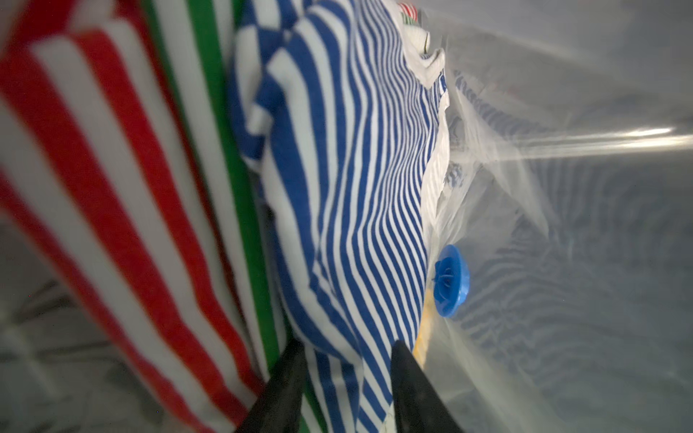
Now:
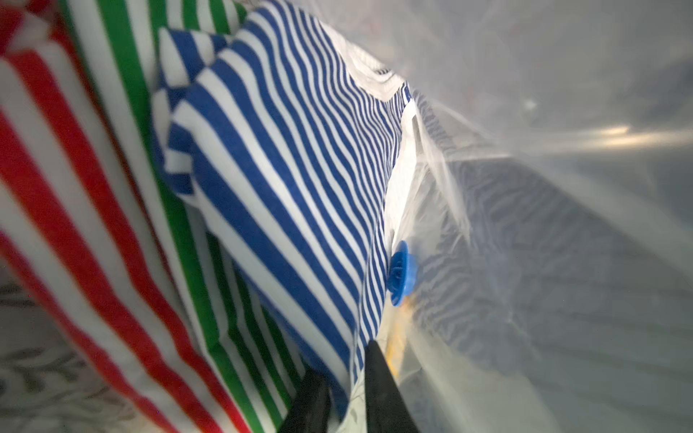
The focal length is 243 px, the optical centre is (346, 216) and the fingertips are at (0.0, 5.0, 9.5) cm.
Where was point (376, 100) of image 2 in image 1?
[421, 86]
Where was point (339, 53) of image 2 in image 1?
[398, 29]
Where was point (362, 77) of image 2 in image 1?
[412, 59]
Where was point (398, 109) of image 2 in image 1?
[436, 98]
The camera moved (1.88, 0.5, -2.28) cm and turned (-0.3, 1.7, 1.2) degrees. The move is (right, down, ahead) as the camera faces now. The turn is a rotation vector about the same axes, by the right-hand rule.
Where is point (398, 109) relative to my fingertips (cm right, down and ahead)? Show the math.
In image 1: (436, 98)
Lens distortion: small
Corrected for the turn = (436, 98) rotated by (0.3, -1.7, -1.2) degrees = (426, 96)
Parallax in x = 426 - 398 = 28 px
Pixels from centre = 426 - 346 = 80 px
Depth = (focal length * move right - pixels from centre * move ahead) / parallax = (243 * 1.88 - 80 * (-2.28)) / 28 = (456.84 - (-182.4)) / 28 = 639.24 / 28 = 22.8 cm
Right of the camera: about 4.9 cm
Down from the camera: about -9.4 cm
Offset = (right, down, depth) - fingertips = (4.9, -9.4, 22.8) - (0.0, 5.0, 9.5) = (4.9, -14.4, 13.3) cm
Would the fingertips close on that exact spot? no
